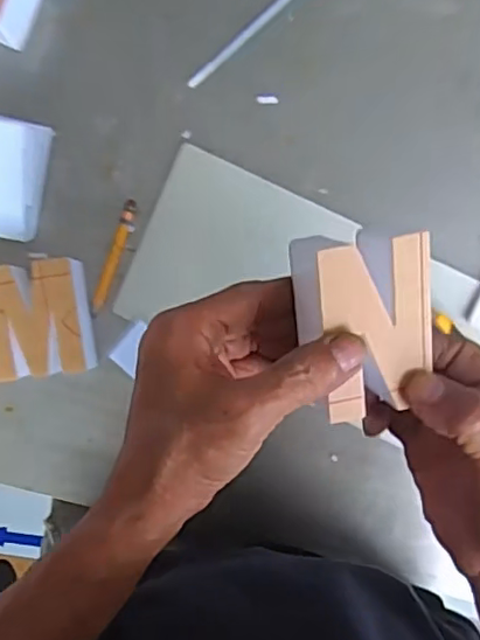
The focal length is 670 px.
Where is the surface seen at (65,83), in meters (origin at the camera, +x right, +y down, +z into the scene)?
(-0.132, -0.174, 0.528)

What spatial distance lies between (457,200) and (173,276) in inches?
8.68

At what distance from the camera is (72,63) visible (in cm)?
52.9

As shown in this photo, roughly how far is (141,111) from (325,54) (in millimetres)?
140

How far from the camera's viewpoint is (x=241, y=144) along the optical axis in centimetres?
52.7

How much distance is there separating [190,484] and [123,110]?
0.332 m

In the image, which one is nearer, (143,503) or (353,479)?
(143,503)

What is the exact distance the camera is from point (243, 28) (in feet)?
1.723

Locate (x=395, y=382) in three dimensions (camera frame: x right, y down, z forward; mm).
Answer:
(73, 31, 321)

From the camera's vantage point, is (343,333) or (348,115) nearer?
(343,333)

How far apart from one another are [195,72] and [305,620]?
1.282 ft

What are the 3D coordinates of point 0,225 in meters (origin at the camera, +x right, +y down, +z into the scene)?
(-0.173, -0.066, 0.489)

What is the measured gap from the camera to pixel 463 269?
1.734ft

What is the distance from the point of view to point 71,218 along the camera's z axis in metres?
0.523

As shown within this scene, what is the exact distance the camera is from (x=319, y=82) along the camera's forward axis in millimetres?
528

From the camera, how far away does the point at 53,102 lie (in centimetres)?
52.6

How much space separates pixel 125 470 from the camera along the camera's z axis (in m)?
0.298

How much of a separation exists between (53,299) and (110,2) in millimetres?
224

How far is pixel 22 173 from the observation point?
1.582 ft

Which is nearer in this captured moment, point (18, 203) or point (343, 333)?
point (343, 333)

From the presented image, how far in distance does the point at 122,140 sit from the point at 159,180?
0.040 metres
